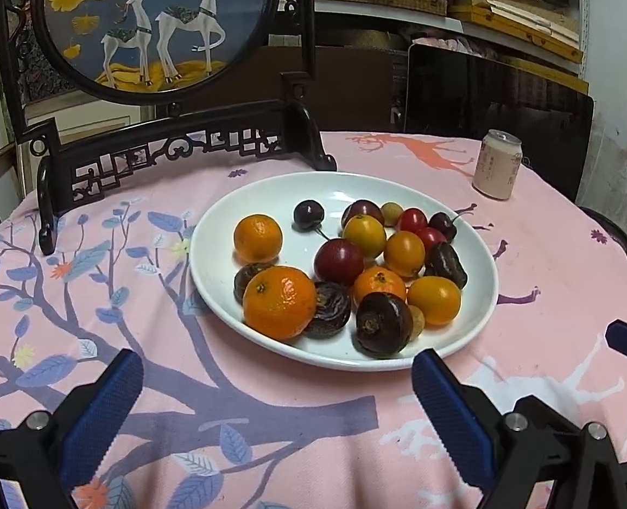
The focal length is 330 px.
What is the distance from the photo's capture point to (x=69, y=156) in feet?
1.018

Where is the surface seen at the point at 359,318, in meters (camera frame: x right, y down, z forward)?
(0.029, 0.040, 0.208)

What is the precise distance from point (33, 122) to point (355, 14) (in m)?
1.290

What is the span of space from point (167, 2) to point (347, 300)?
1.232 ft

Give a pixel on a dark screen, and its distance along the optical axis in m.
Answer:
[493, 96], 1.006 m

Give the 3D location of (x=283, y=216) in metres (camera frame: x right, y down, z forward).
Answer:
(-0.030, -0.038, 0.335)

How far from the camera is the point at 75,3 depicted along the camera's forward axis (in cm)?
21.2

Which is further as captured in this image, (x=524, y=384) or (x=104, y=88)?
(x=104, y=88)

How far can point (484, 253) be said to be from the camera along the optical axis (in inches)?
10.68

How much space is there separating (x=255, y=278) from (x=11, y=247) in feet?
1.104

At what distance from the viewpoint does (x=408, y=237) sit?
0.263 m

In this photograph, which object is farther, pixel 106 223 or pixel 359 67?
pixel 359 67

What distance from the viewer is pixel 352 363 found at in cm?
16.9

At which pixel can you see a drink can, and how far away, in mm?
(499, 164), 403 mm

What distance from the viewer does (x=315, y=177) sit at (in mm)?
365

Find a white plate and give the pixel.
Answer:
(222, 286)

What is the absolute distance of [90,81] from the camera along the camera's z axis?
0.272 m

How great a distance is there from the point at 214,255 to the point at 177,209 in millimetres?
128

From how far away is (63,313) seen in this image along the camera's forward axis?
0.222 m

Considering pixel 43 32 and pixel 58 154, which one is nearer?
pixel 43 32
